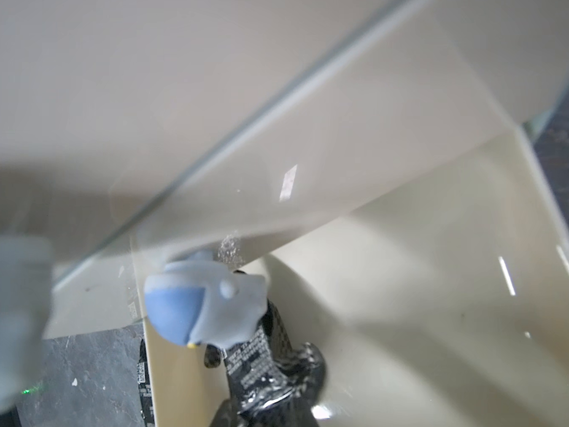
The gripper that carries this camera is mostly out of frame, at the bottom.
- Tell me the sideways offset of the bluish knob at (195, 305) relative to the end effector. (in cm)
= 1.6 to the left
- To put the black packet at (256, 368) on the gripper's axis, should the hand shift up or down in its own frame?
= down
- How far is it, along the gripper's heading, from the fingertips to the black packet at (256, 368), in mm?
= 37
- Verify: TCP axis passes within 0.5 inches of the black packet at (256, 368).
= no
